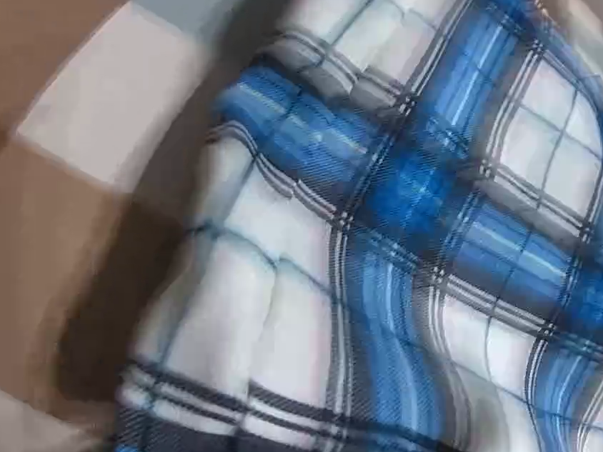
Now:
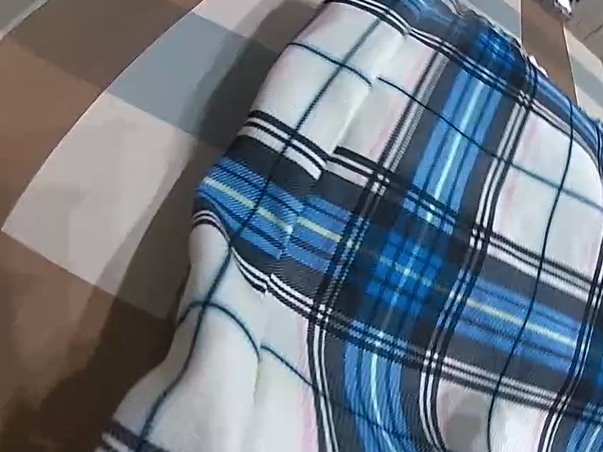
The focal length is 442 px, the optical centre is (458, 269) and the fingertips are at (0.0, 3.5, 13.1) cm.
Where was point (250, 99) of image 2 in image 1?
[272, 19]
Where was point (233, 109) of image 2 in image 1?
[251, 27]
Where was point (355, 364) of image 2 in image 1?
[373, 271]
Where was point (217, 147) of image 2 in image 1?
[238, 62]
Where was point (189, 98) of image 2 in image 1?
[210, 15]
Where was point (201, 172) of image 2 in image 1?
[221, 85]
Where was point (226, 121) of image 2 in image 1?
[244, 38]
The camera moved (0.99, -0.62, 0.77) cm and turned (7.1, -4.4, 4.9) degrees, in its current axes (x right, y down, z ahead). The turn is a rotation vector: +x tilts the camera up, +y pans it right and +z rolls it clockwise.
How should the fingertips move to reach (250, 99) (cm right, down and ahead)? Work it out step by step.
In image 1: (272, 19)
Lens distortion: too large to triangulate
Depth ≈ 13.4 cm
Right of the camera ≈ -7.3 cm
Down from the camera ≈ -5.9 cm
Offset = (right, down, depth) − fingertips = (-7.3, -5.9, 13.4) − (0.0, 3.5, 13.1) = (-7.3, -9.4, 0.3) cm
Between the fingers? no
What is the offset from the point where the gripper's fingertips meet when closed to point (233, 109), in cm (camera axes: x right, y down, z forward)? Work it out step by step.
In image 1: (251, 27)
Lens distortion: too large to triangulate
Depth ≈ 12.8 cm
Right of the camera ≈ -7.6 cm
Down from the camera ≈ -5.4 cm
Offset = (right, down, depth) − fingertips = (-7.6, -5.4, 12.8) − (0.0, 3.5, 13.1) = (-7.6, -8.9, -0.3) cm
Between the fingers? no
